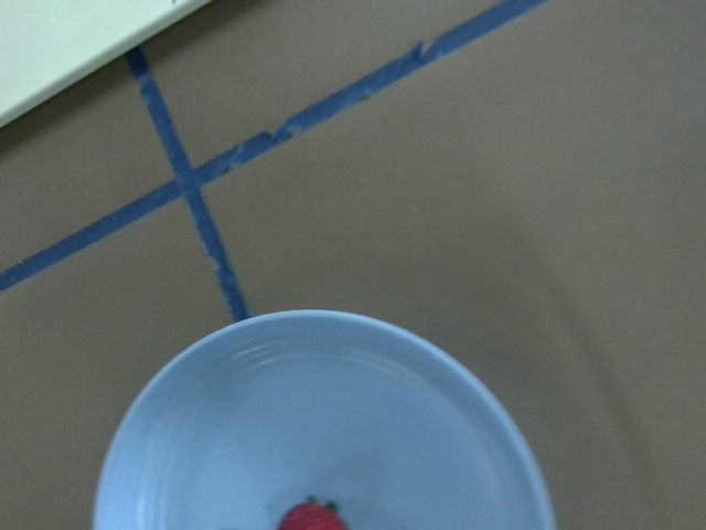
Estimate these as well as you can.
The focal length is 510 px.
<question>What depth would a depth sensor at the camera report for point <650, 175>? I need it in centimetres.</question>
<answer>21.8 centimetres or so.</answer>
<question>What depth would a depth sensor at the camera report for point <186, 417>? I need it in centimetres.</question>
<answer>24.2 centimetres or so.</answer>
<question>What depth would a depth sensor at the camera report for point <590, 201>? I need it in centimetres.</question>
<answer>22.3 centimetres or so.</answer>
